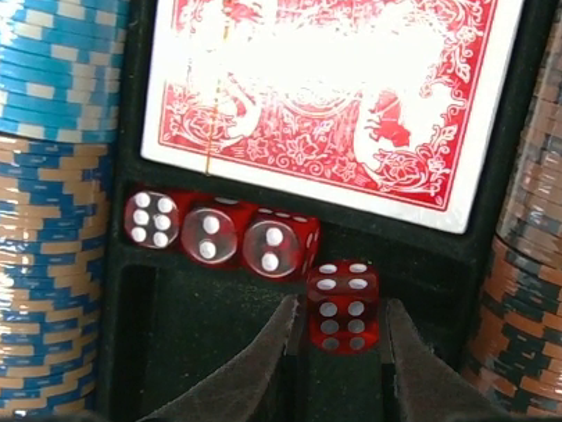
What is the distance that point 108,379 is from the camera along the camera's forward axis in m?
0.191

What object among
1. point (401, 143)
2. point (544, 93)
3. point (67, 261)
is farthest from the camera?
point (67, 261)

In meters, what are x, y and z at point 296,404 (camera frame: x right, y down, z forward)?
(0.003, 0.033, 0.101)

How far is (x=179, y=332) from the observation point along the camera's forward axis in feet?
0.662

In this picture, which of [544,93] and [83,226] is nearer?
[544,93]

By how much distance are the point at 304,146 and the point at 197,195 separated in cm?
3.4

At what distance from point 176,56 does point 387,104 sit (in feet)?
0.186

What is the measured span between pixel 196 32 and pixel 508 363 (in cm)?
11.3

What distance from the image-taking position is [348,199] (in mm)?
157

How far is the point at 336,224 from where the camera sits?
6.48 inches

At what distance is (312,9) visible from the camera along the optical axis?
0.150m

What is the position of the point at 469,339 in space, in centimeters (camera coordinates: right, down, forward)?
(4.8, 3.3, 14.7)

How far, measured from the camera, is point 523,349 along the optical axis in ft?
0.429

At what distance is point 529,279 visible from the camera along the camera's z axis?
0.424 ft

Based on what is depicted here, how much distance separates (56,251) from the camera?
0.169 meters

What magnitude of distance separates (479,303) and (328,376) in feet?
0.209

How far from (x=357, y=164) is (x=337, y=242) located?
0.025 metres

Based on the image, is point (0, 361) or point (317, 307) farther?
point (0, 361)

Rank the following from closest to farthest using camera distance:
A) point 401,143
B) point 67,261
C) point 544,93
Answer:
point 544,93
point 401,143
point 67,261

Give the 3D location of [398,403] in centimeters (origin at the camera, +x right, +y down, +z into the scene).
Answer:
(1.7, 2.7, 8.2)

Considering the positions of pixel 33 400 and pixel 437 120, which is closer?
pixel 437 120

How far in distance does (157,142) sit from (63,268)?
42 mm

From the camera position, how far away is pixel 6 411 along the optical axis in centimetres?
17.8
